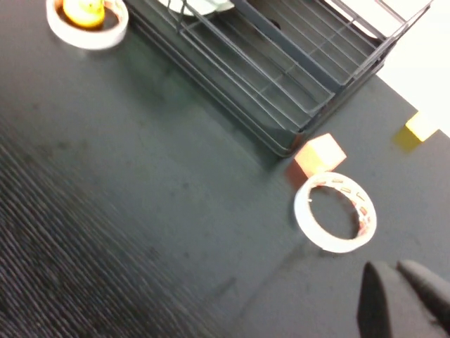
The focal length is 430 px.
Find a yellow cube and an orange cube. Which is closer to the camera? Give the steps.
Yellow cube: pixel (420, 127), depth ≈ 62.7 cm
Orange cube: pixel (318, 155), depth ≈ 50.0 cm
Depths: 50.0 < 62.7
Closer to the camera: orange cube
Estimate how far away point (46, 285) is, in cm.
37.1
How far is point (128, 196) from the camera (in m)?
0.434
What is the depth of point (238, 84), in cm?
52.9
